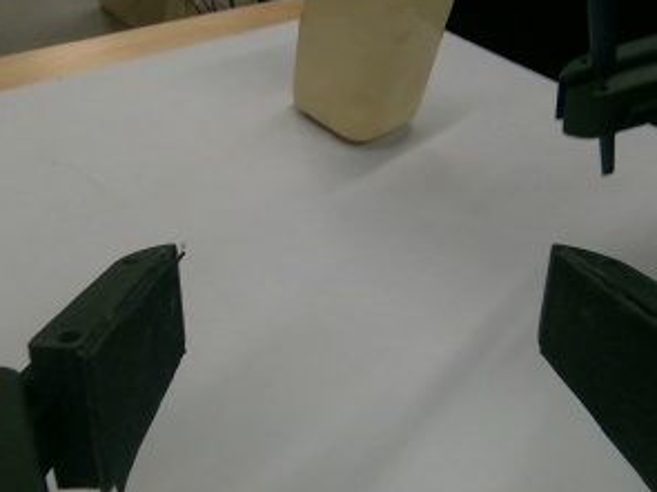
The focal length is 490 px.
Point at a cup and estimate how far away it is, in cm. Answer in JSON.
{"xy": [373, 18], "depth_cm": 29.0}
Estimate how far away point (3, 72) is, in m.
0.401
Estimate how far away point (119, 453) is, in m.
0.072
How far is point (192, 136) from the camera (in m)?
0.339
